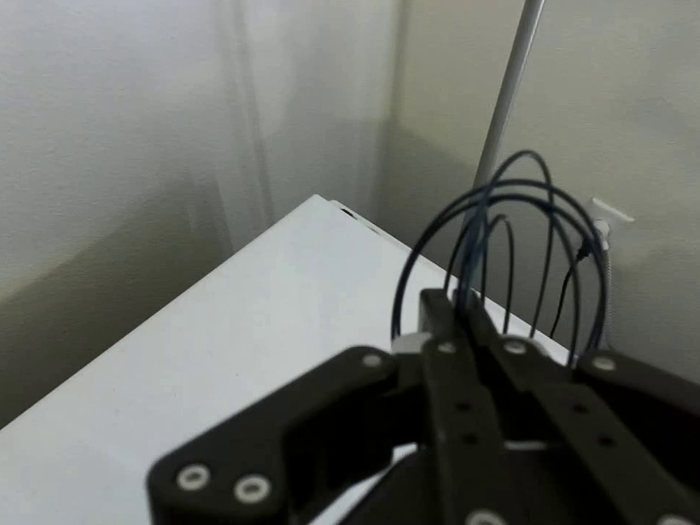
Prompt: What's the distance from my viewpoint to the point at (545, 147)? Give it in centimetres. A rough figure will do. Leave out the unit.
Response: 84

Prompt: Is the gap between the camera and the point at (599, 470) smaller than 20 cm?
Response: Yes.

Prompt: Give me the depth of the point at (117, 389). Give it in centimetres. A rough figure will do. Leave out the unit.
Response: 45

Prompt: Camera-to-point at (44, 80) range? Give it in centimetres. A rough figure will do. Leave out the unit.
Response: 52

